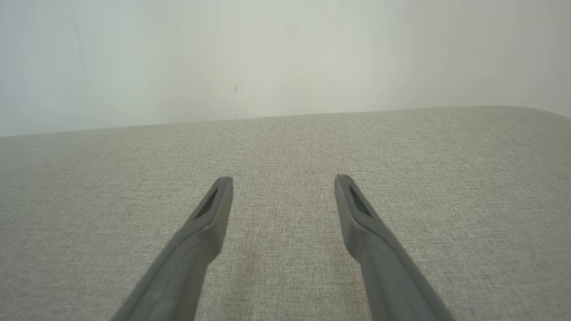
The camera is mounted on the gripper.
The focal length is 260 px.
Estimate the depth separation of the white wall at (271, 38) relative to the spot at pixel (451, 189). (in mm) Number only. 277
distance from camera to the spot at pixel (404, 49), in mm? Number only. 452
how far away is the spot at pixel (292, 248) from the camera in this shot
(in mm) Number only. 144
distance from camera to the spot at pixel (30, 45), in mm? Number only. 479
What distance separates the spot at pixel (292, 248) from the spot at pixel (548, 97), in mm? Number only. 636
